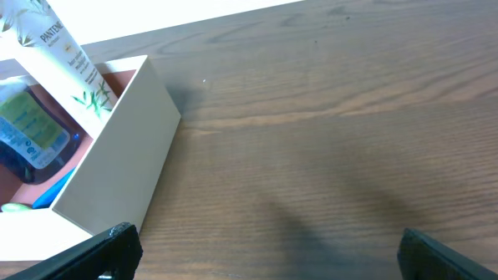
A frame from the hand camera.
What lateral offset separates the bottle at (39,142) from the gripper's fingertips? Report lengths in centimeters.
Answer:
26.2 cm left
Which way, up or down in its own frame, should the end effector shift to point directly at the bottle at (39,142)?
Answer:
down
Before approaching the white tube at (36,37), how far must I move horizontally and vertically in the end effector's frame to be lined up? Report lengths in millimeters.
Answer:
195 mm left; 63 mm up
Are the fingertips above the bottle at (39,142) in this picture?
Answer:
no
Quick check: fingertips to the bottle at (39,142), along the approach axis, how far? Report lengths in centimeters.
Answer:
21.1 cm
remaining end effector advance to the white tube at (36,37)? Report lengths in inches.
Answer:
6.8 in
